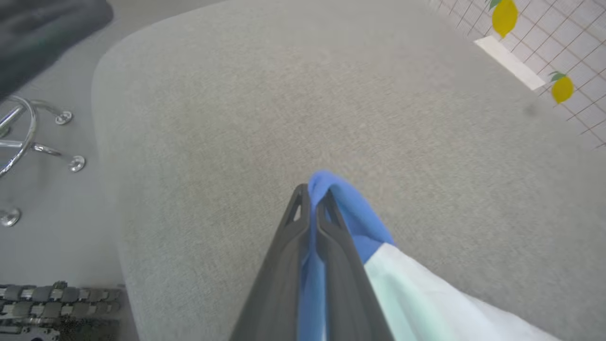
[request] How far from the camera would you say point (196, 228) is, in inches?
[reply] Around 7.7 inches.
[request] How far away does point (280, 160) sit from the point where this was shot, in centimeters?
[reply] About 21.5 centimeters.
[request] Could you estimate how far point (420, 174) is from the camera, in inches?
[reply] 8.2 inches, roughly.
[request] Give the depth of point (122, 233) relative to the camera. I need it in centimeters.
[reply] That's 20.7 centimeters.
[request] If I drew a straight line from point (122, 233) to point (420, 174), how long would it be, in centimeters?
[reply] The distance is about 27.2 centimeters.
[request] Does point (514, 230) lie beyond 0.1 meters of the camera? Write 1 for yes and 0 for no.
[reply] 1
